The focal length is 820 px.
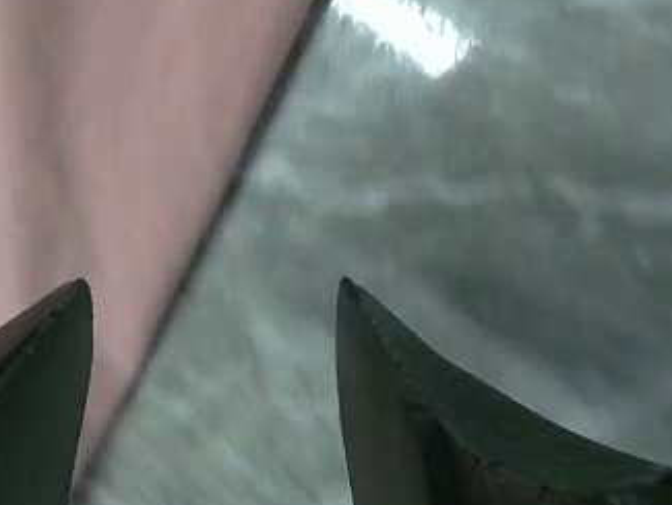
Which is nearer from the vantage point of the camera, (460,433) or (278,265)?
(460,433)

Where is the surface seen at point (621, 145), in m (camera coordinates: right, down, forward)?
(0.046, -0.017, 0.137)

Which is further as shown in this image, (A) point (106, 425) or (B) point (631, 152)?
(A) point (106, 425)

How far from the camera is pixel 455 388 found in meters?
0.098

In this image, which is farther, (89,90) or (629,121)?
(89,90)

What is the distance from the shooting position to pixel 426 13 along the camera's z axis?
0.143 metres

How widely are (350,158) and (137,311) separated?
8.3 cm

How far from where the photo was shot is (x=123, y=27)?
177 millimetres

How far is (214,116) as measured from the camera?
175 mm

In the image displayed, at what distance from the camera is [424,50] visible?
0.146 meters

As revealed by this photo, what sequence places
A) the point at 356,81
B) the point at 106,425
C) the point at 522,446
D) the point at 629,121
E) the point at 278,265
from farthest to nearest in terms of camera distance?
the point at 106,425
the point at 278,265
the point at 356,81
the point at 629,121
the point at 522,446

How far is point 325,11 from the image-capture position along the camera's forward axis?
5.98 inches

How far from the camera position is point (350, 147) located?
162 mm

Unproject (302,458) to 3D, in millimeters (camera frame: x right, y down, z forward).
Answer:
(-9, 51, 205)

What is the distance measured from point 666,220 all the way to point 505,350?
41 millimetres

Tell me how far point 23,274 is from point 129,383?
0.151 feet

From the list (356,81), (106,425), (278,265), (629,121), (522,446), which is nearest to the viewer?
(522,446)

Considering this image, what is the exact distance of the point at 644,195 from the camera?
138 millimetres

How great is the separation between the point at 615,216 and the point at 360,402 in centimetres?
5.7

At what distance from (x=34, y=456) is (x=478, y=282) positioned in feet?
0.293

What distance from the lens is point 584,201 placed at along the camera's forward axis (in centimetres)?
14.4

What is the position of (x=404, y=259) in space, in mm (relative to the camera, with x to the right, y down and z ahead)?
(13, 1, 166)

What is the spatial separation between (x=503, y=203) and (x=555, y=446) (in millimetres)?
76
